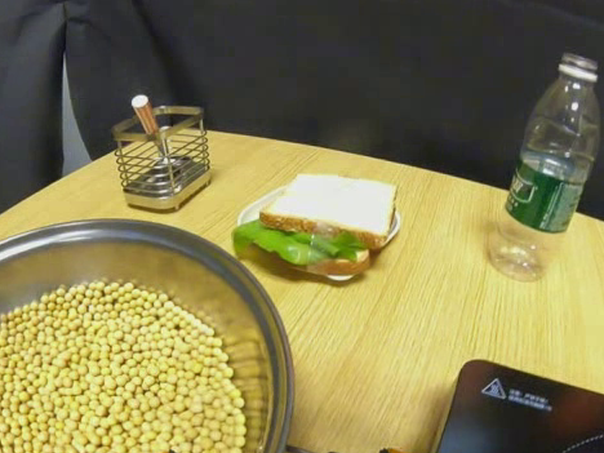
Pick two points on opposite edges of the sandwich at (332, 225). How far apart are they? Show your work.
Physical span ≈ 10.8 cm
Edges: (259, 216), (390, 233)
Span in pixels = √((390 - 259)² + (233 - 216)²) = 132 px
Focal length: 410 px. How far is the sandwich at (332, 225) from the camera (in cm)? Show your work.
Distance from the camera = focal length · physical span / span in pixels = 410 · 10.8 / 132 = 33.5 cm
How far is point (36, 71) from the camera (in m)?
0.587
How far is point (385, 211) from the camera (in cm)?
34.9
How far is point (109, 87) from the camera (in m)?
0.690
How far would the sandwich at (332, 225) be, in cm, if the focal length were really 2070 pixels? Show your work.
Distance from the camera = focal length · physical span / span in pixels = 2070 · 10.8 / 132 = 169.4 cm
